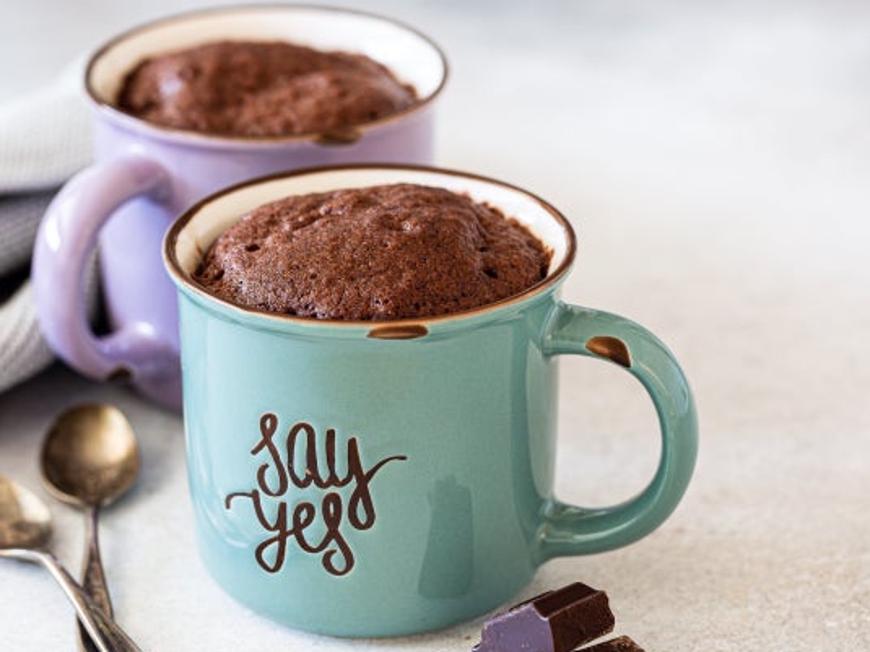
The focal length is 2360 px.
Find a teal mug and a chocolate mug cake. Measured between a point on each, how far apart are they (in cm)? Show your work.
Teal mug: pixel (399, 434), depth ~ 49.6 cm
Chocolate mug cake: pixel (373, 256), depth ~ 50.3 cm
Offset across the image ~ 3.8 cm
Depth offset = 50.3 - 49.6 = 0.7 cm
Distance = sqrt(offset across the image**2 + depth offset**2) = sqrt(3.8**2 + 0.7**2) = 3.9 cm
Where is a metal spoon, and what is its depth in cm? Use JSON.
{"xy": [91, 485], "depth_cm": 57.6}
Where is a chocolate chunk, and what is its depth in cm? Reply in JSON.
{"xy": [537, 636], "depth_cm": 48.7}
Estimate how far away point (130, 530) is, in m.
0.564
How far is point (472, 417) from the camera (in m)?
0.501
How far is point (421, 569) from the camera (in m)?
0.511
